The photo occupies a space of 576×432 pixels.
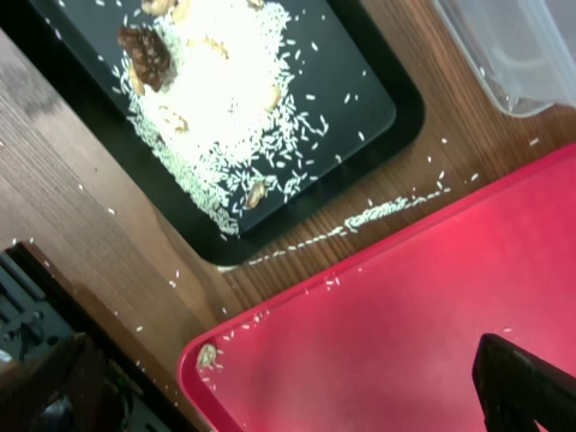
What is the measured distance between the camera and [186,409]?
377 mm

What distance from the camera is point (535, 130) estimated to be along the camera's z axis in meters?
0.285

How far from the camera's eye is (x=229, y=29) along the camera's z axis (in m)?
0.272

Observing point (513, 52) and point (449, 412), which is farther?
point (449, 412)

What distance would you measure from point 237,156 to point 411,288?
0.586ft

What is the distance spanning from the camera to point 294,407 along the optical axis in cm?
36.7

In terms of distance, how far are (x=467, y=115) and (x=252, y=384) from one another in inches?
11.59

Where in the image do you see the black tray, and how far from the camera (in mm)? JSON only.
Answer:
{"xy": [391, 89], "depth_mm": 276}

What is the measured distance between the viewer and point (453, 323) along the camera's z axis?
0.332 metres

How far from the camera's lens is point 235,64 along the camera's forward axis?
27.8 centimetres

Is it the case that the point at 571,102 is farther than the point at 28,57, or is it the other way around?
the point at 28,57

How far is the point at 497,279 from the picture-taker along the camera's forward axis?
31.8 centimetres

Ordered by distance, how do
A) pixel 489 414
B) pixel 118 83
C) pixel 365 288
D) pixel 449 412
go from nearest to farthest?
pixel 489 414 → pixel 118 83 → pixel 365 288 → pixel 449 412

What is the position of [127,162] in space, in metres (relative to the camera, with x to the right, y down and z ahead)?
(-0.118, -0.039, 0.287)

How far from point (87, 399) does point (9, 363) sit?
13.26 inches

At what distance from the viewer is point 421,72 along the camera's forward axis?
27.6cm

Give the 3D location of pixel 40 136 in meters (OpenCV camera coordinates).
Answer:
(-0.195, -0.063, 0.304)

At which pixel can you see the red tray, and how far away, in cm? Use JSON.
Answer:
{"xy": [468, 276], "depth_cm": 31.9}

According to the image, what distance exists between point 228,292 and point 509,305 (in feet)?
0.780
